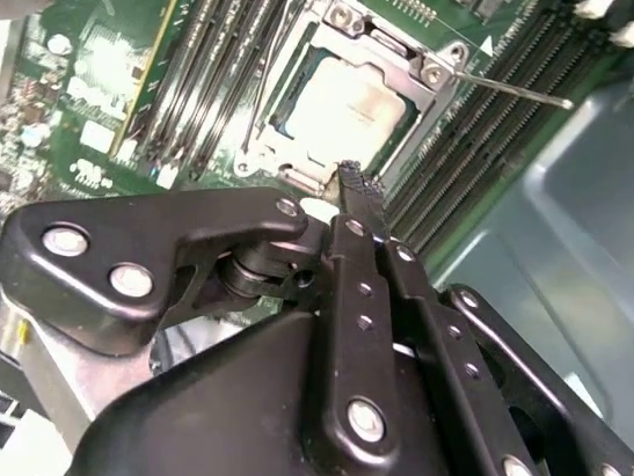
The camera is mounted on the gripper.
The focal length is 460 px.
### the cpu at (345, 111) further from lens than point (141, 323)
Yes.

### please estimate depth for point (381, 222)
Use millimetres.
139

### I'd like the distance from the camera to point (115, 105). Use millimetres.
207

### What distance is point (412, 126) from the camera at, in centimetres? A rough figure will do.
21

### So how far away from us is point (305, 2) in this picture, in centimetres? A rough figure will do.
18

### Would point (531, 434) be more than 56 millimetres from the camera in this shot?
Yes.

